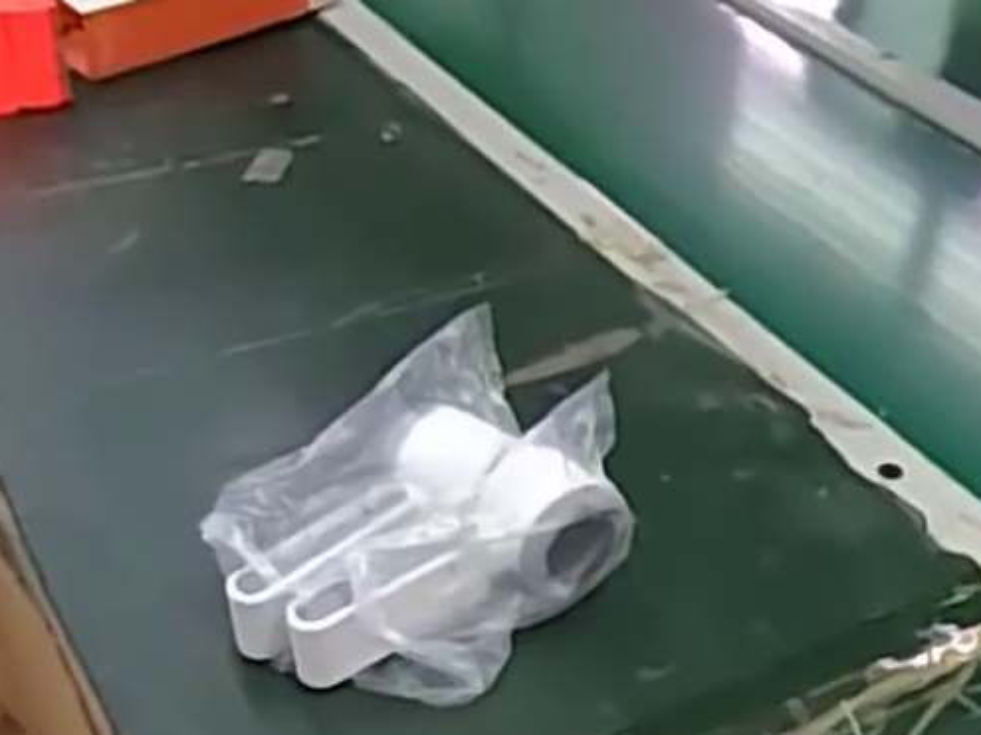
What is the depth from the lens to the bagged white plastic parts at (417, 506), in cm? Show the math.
Edge pixels: (239, 654), (609, 382)
Physical span across the line of sight ~ 21.2 cm
Apparent span = sqrt((609 - 239)**2 + (654 - 382)**2) = 459 px
Focal length ~ 1470 px
Distance from the camera = focal length * physical span / apparent span = 1470 * 21.2 / 459 = 67.9 cm
